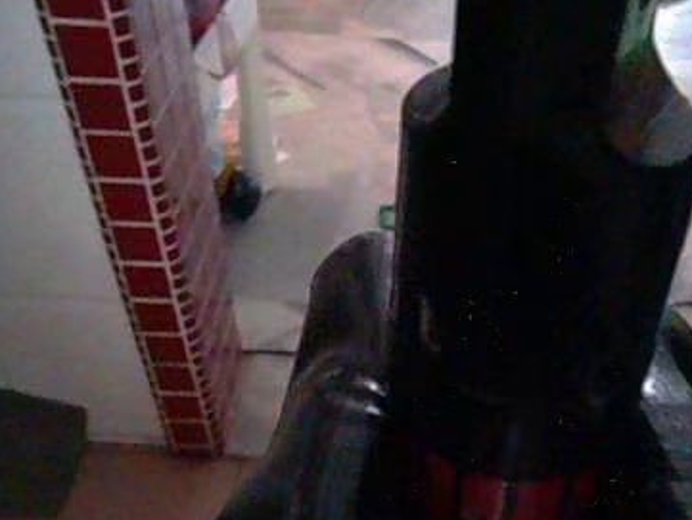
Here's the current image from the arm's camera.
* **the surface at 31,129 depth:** 768 mm
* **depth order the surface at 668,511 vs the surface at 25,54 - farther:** the surface at 25,54
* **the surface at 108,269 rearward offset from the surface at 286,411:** 790 mm
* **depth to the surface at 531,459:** 67 mm
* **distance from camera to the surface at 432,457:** 70 mm
